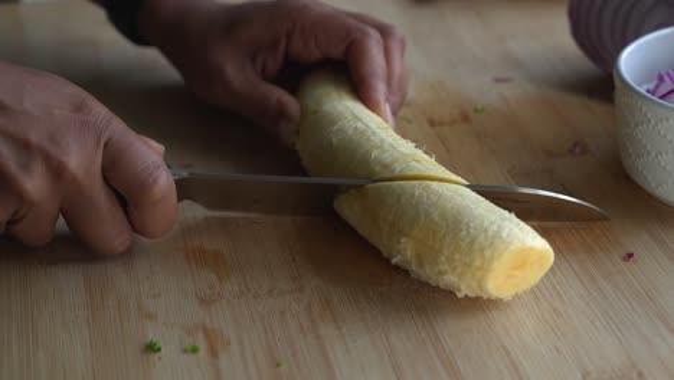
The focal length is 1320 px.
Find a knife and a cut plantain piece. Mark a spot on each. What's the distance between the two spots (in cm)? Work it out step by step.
Knife: pixel (326, 189), depth ≈ 58.8 cm
Cut plantain piece: pixel (414, 200), depth ≈ 55.9 cm
Difference across the image ≈ 3.8 cm
Depth difference = 58.8 − 55.9 = 2.9 cm
Distance = √(difference across the image² + depth difference²) = √(3.8² + 2.9²) = 4.8 cm
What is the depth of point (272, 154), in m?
0.657
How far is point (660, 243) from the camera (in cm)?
58.6
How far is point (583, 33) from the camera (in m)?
0.716
